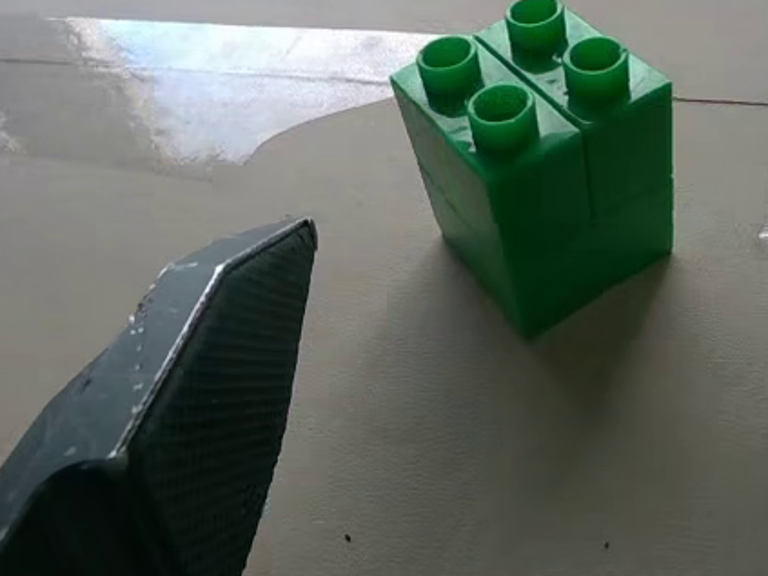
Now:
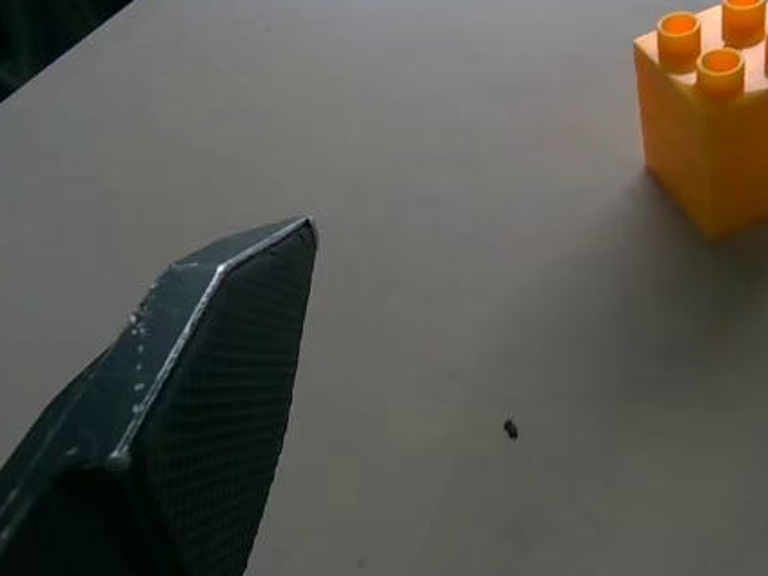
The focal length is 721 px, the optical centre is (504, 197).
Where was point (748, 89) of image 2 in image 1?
moved
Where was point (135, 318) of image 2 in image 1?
on the gripper
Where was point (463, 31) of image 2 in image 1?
out of view
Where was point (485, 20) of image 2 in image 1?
out of view
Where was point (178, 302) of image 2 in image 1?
on the gripper
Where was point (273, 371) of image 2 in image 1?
on the gripper
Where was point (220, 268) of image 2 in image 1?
on the gripper
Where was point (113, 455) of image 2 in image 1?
on the gripper
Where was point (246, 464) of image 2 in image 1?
on the gripper
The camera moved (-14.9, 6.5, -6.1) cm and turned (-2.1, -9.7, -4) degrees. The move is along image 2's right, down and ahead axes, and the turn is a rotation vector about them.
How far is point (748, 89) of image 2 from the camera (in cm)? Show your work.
Match in image 1: it moved, so can't triangulate
Estimated depth ≈ 15.6 cm
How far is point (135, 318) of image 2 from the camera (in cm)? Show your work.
Match in image 1: it moves with the camera, so can't triangulate
Estimated depth ≈ 6.8 cm
